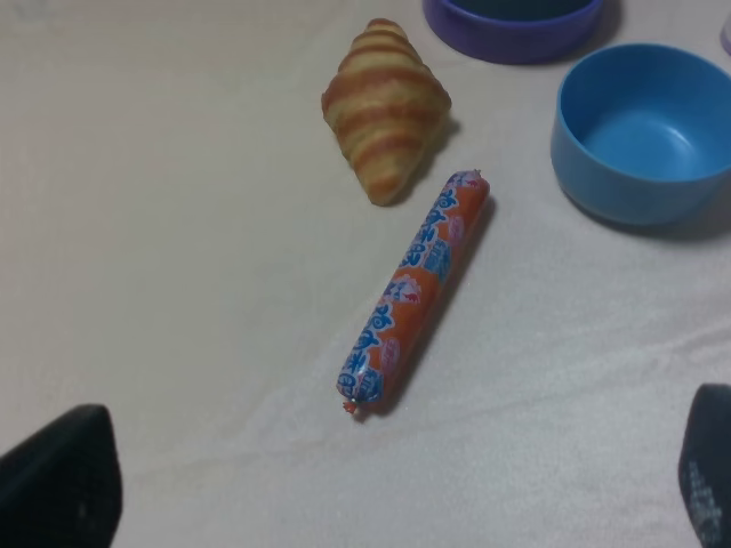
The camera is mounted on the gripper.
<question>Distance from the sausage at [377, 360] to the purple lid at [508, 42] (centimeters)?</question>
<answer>26.7 centimeters.</answer>
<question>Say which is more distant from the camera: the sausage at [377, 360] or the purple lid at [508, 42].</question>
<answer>The purple lid.</answer>
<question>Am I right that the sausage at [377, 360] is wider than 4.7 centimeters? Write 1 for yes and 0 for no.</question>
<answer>0</answer>
